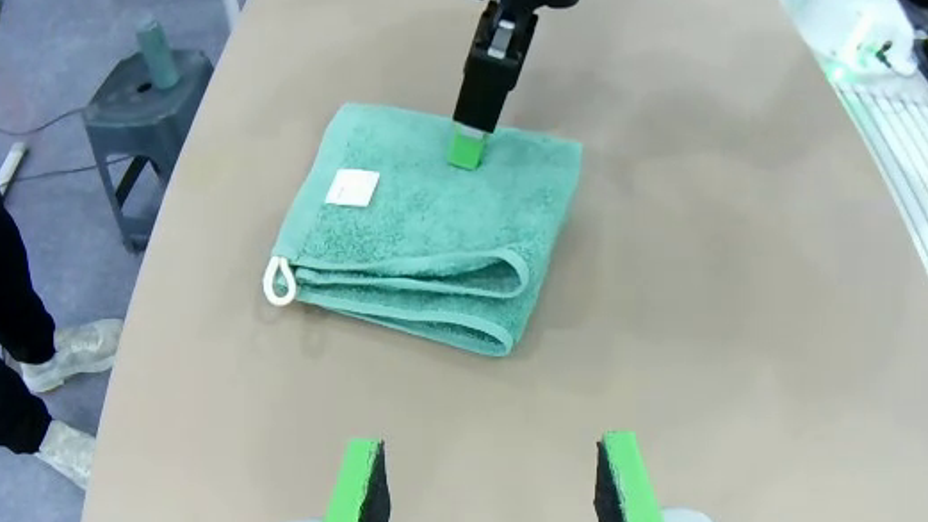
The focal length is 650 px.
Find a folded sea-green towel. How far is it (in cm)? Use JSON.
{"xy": [430, 225], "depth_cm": 42.8}
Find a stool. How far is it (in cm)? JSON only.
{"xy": [145, 123], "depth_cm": 117.4}
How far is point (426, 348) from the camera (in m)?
0.388
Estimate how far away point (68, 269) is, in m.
1.476
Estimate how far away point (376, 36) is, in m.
0.567
